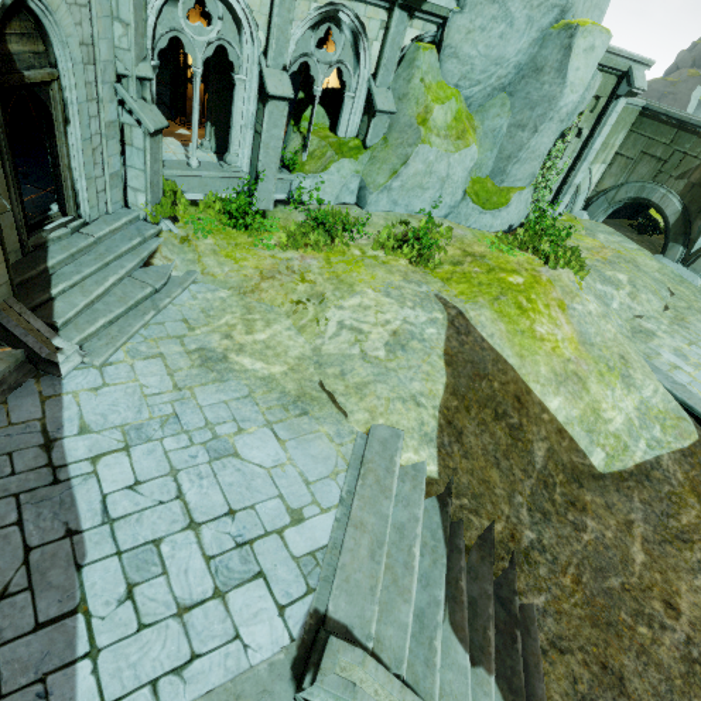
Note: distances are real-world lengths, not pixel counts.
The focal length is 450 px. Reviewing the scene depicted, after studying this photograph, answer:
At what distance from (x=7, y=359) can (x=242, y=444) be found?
150 inches

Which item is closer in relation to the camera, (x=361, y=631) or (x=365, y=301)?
(x=361, y=631)

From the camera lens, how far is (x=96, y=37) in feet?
26.5

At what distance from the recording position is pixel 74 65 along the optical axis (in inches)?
308

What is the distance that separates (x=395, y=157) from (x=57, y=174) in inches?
327

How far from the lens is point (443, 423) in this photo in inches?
339

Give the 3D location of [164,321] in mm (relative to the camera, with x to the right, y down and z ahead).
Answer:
(-3680, -560, 8750)

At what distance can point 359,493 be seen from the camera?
681 centimetres

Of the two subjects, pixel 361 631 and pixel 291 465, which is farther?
pixel 291 465

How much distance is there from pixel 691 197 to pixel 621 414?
13.6 meters

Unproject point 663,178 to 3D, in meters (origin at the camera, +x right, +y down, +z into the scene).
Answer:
(13.03, -7.14, 19.92)

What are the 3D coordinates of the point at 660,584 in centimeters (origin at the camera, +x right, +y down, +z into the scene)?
(559, 425, 835)

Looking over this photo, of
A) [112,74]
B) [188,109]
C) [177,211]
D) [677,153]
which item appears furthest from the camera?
[677,153]

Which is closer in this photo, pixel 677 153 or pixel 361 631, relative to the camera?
pixel 361 631

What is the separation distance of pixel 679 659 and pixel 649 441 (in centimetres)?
466

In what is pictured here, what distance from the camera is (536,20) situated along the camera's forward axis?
1218cm

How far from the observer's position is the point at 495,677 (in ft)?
19.9

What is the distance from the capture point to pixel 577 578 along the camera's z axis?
25.8 feet

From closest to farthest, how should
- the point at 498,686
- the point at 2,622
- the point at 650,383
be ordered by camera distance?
the point at 2,622 → the point at 498,686 → the point at 650,383

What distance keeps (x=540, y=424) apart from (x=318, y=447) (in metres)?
5.18

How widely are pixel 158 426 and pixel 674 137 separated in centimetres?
2264

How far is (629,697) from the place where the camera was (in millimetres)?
6694

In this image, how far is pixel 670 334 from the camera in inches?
578
